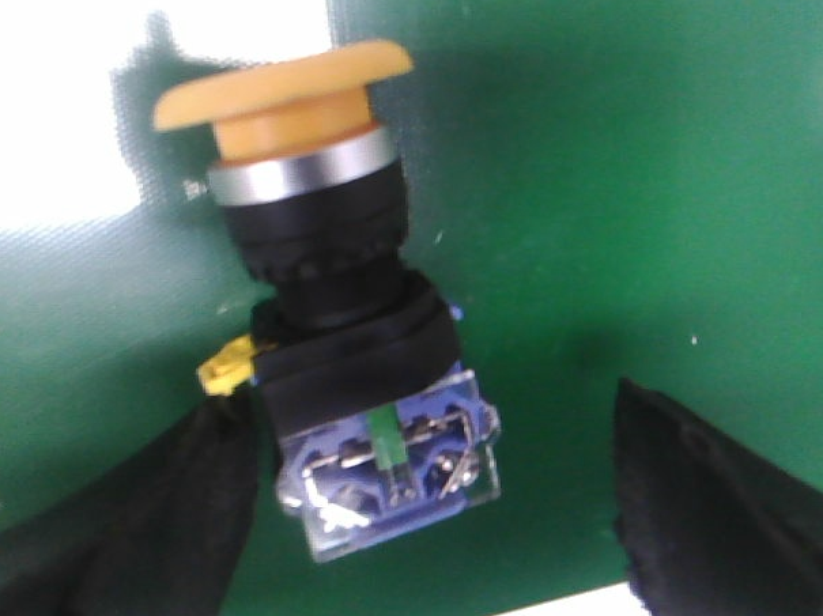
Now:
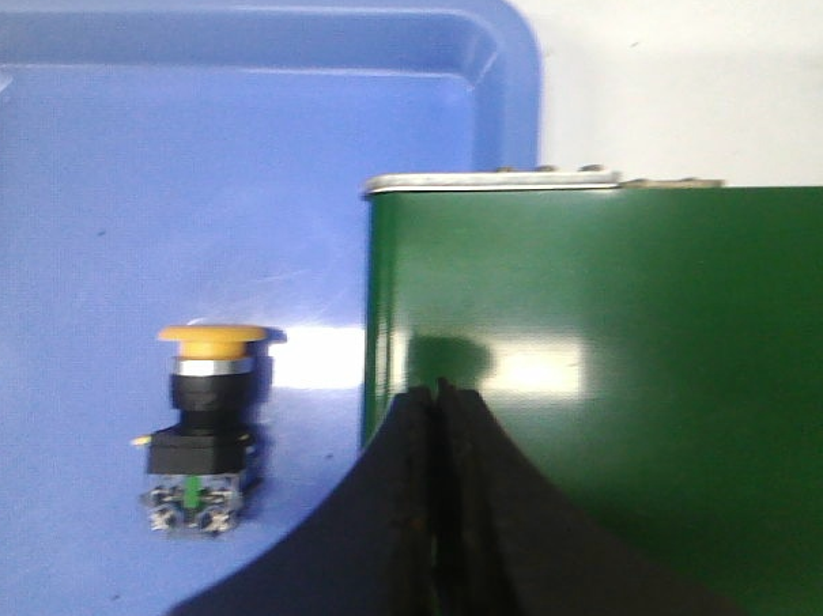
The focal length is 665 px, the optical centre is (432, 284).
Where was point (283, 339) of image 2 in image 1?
out of view
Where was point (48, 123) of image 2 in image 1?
out of view
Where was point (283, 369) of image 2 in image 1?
out of view
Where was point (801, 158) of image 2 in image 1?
out of view
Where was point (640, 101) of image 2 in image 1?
out of view
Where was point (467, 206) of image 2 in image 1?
out of view
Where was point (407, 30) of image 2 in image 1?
out of view
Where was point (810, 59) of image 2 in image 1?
out of view
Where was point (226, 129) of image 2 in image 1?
out of view
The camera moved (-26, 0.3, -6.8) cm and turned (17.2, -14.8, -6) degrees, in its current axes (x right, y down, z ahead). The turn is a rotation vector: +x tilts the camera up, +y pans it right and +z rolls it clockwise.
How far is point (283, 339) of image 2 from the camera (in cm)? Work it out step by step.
In image 1: out of view, so can't triangulate
Depth by eye ≈ 27.1 cm
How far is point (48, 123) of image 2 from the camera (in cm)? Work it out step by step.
In image 1: out of view, so can't triangulate
Depth by eye ≈ 28.1 cm
